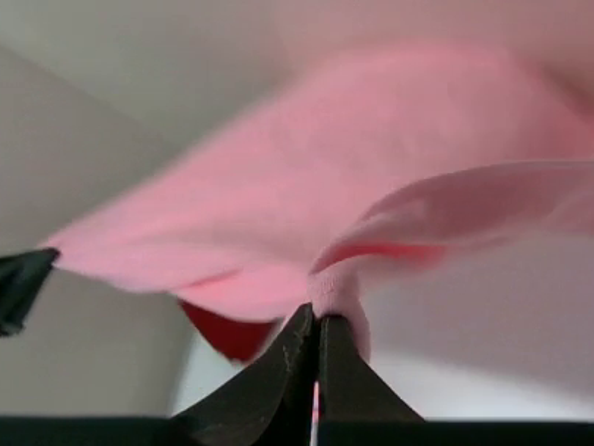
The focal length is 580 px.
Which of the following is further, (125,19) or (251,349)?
(251,349)

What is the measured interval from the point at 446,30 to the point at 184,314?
0.676 meters

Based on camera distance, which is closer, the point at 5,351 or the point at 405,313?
the point at 405,313

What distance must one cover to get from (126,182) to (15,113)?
0.186 m

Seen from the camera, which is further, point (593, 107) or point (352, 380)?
point (593, 107)

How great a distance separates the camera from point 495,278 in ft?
2.033

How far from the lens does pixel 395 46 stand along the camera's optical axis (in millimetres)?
573

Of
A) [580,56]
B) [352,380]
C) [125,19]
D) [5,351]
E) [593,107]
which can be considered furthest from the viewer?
[5,351]

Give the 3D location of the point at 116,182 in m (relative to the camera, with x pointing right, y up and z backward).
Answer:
(-0.283, 0.063, -0.935)

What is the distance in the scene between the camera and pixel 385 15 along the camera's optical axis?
533 mm

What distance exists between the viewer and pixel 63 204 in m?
0.876

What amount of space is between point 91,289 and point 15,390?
173mm

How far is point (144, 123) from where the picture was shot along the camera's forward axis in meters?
0.919

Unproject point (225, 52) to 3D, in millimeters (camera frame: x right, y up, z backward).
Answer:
(-80, 192, -663)

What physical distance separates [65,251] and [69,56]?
31.3 centimetres

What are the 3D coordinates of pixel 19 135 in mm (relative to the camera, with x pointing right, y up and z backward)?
(-386, 122, -838)

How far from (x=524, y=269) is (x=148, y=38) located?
1.621 feet

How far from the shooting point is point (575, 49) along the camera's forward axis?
1.662 ft

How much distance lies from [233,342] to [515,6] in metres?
0.582

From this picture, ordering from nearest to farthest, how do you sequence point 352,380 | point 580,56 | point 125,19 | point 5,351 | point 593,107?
point 352,380 < point 580,56 < point 593,107 < point 125,19 < point 5,351

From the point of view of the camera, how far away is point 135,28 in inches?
26.22

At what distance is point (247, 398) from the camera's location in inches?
3.42

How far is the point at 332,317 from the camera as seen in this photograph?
133 millimetres
